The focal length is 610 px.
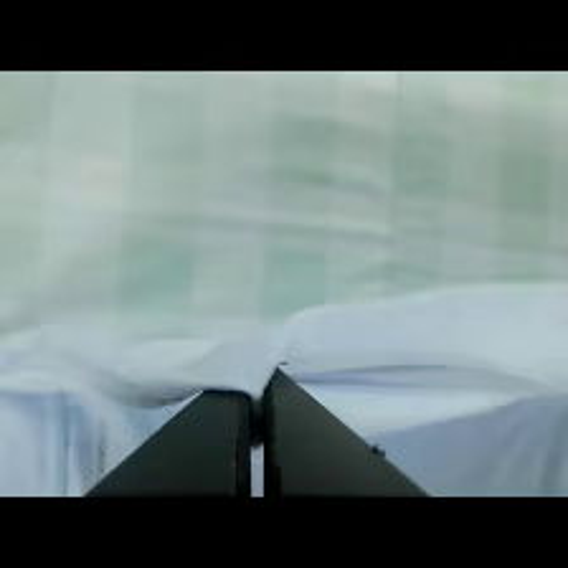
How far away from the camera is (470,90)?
0.391m

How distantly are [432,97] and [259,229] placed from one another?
142 millimetres

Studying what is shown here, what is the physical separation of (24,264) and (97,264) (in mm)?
36

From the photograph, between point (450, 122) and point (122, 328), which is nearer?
point (122, 328)

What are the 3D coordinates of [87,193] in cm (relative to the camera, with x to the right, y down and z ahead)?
(-9.2, -5.2, 31.7)

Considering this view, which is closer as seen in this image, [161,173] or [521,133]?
[161,173]

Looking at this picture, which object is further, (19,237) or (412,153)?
(412,153)

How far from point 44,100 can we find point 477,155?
26.4 cm

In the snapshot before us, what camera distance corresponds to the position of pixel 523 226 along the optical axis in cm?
40.6

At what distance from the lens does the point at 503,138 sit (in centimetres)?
40.0

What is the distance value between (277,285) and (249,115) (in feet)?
0.321

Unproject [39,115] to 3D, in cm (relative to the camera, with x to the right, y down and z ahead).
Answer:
(-11.5, -9.1, 31.0)

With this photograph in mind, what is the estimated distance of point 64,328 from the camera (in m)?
0.314

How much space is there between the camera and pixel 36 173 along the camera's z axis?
30.9cm

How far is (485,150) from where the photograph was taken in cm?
39.6

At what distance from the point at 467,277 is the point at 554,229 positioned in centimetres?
7.8

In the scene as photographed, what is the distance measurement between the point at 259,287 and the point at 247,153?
76 mm

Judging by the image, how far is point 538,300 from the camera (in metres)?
0.408

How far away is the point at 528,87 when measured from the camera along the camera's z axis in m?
0.406

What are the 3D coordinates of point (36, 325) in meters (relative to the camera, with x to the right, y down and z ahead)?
(-0.116, 0.016, 0.310)

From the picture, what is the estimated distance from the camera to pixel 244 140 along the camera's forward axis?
344mm
